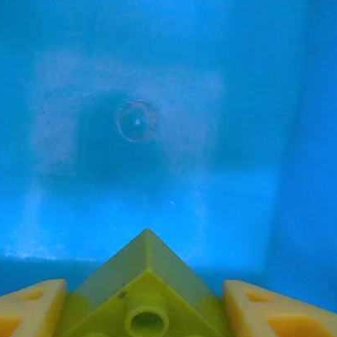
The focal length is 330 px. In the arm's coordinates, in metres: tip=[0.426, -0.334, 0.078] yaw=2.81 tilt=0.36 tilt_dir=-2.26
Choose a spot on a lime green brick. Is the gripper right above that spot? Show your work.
Lime green brick: pixel (148, 268)
Spot straight below the gripper: (144, 300)
Error right in the image ≈ -0.001 m
Error up in the image ≈ 0.016 m
Image right, in the arm's axes = (cos(yaw), sin(yaw)) = (cos(2.81), sin(2.81)) = (-0.946, 0.326)
Image up, in the arm's axes = (-sin(yaw), cos(yaw)) = (-0.326, -0.946)
Move = error right × image right + error up × image up = -0.001 × (-0.946, 0.326) + 0.016 × (-0.326, -0.946) = (-0.004, -0.015) m
New position = tip + move = (0.426, -0.334) + (-0.004, -0.015) = (0.422, -0.349) m
Length of the move = √((-0.004)² + (-0.015)²) = 0.016 m
Lined up (within 0.02 m)? 0.016 < 0.02, so yes
